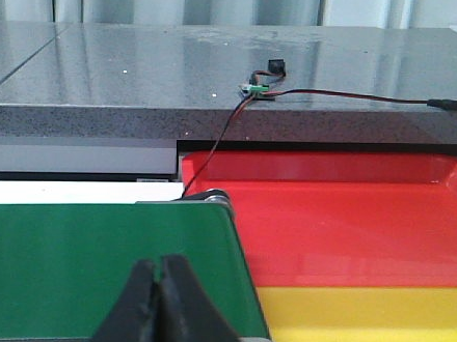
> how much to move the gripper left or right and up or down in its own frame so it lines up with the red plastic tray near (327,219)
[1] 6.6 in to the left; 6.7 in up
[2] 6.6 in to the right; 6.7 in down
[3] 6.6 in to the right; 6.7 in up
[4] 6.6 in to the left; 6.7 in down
2
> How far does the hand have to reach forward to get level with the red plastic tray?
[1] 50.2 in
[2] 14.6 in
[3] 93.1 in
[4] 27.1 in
2
